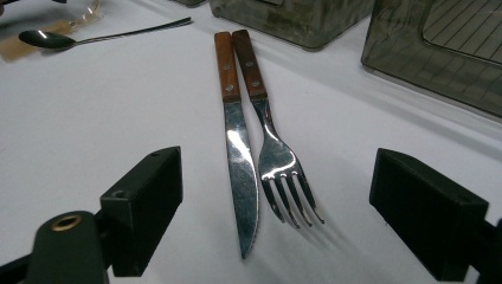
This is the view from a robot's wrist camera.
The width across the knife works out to 0.6 inches.
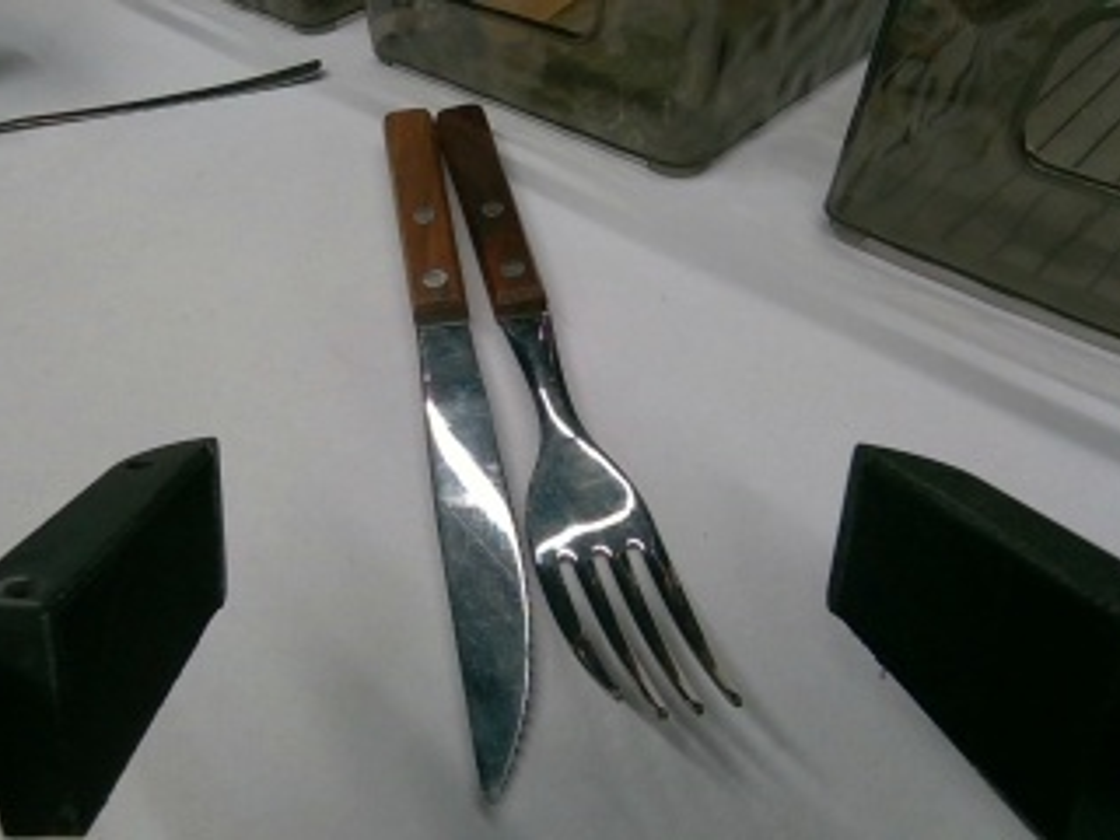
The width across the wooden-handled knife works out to 0.5 inches.
